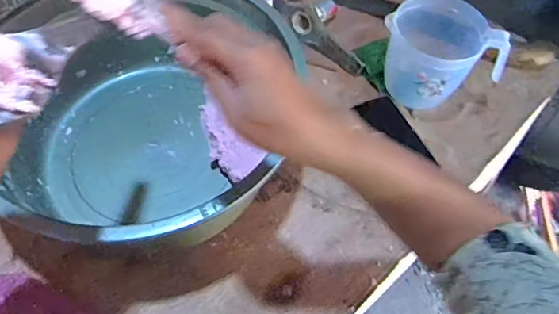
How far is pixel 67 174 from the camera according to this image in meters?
0.676

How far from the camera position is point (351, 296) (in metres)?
0.605

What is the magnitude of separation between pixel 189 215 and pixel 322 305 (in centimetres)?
23.0

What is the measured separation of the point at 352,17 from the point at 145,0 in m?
0.599

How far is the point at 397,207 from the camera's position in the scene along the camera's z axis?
1.311ft

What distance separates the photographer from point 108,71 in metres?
0.757

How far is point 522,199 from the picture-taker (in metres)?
1.594

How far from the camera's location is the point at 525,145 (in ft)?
4.613

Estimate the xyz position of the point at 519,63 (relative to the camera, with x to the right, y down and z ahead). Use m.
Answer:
(0.392, -0.156, 0.776)

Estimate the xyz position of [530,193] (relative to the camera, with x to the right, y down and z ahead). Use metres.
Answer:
(0.818, 0.114, 1.594)

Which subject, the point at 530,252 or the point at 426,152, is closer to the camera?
the point at 530,252

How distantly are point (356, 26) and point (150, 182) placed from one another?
44.9 cm

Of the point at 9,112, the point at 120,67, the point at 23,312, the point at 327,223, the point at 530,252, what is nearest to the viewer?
the point at 9,112

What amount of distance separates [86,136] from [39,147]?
0.221 ft

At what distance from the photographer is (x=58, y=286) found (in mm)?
584

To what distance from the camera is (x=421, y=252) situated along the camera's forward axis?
17.60 inches

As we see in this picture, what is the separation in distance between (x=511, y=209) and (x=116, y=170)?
1351mm

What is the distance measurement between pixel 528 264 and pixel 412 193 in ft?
0.312

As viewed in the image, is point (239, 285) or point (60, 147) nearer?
point (239, 285)

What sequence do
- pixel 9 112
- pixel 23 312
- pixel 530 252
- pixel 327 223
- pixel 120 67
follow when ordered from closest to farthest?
1. pixel 9 112
2. pixel 530 252
3. pixel 23 312
4. pixel 327 223
5. pixel 120 67

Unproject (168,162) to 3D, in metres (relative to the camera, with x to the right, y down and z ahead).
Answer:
(-0.165, 0.007, 0.698)

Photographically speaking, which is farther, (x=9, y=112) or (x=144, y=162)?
(x=144, y=162)

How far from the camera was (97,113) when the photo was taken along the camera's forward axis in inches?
28.90
